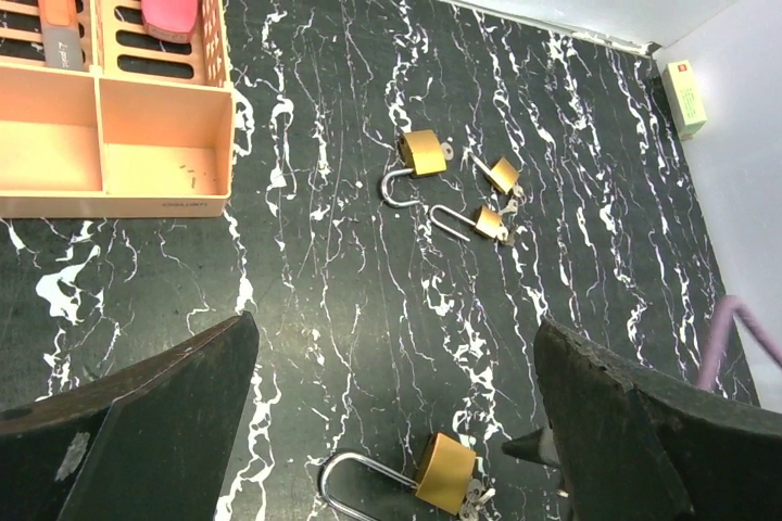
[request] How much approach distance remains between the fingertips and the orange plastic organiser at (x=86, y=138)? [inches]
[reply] 7.9 inches
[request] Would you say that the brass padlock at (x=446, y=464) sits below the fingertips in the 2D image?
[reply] Yes
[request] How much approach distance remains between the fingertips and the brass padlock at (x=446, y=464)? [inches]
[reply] 1.8 inches
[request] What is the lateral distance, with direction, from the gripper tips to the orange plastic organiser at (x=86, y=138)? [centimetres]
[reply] Left by 22.3 centimetres
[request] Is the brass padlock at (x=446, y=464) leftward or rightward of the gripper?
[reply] Right
